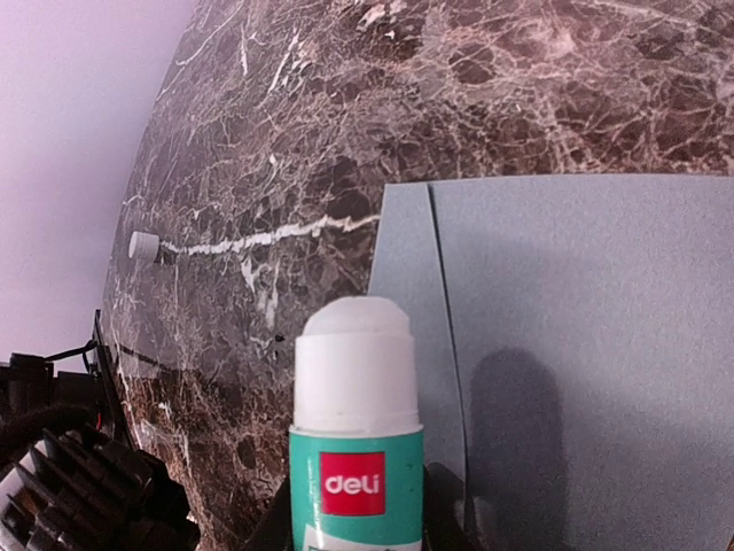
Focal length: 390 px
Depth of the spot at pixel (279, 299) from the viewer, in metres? The depth is 0.157 metres.
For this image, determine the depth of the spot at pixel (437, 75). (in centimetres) Around 11.5 centimetres.
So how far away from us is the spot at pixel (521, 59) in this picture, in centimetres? Roughly 9.3 centimetres from the viewpoint.
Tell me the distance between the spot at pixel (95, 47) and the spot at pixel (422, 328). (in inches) Around 25.4 inches, point to point.
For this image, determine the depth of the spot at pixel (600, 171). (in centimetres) It's 7.6 centimetres away.
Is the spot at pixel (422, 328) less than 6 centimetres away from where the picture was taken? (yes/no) No.
